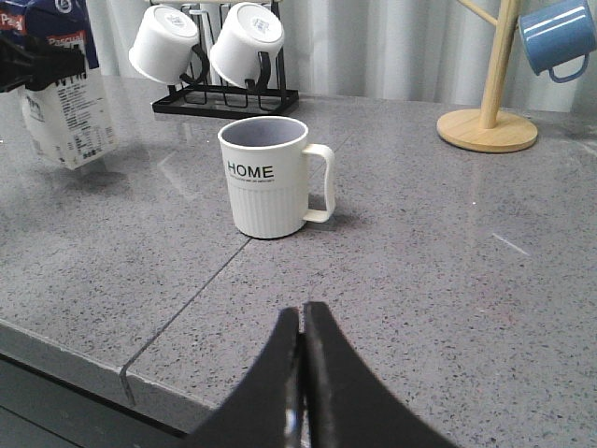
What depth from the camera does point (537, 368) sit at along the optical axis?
0.303 metres

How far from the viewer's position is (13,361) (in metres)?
0.377

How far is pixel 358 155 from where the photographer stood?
0.597 m

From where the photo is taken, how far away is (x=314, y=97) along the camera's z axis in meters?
0.810

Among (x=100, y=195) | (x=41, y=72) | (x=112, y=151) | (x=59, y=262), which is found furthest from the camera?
(x=112, y=151)

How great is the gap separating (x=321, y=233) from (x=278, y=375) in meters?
0.367

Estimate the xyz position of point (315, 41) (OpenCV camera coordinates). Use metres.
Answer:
(0.030, -0.324, 0.814)

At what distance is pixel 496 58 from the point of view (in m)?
0.571

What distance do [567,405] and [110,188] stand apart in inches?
19.33

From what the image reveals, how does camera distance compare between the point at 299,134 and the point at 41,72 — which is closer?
the point at 299,134

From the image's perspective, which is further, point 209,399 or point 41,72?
point 41,72

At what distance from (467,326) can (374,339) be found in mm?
69

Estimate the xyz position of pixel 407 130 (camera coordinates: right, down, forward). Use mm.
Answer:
(157, -135, 661)

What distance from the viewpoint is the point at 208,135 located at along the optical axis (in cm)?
67.9

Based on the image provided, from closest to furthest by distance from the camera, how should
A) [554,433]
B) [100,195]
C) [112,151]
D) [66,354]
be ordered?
[554,433] → [66,354] → [100,195] → [112,151]

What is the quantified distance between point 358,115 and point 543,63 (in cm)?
26.8

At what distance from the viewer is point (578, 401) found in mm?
282

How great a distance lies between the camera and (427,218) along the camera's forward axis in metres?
0.462

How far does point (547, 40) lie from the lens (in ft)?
1.698

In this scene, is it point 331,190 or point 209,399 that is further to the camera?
point 331,190

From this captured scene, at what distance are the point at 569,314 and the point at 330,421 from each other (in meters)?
0.338

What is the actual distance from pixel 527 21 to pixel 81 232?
21.46 inches

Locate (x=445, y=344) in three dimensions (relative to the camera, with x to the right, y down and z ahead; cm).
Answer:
(10.2, 8.4, 32.4)
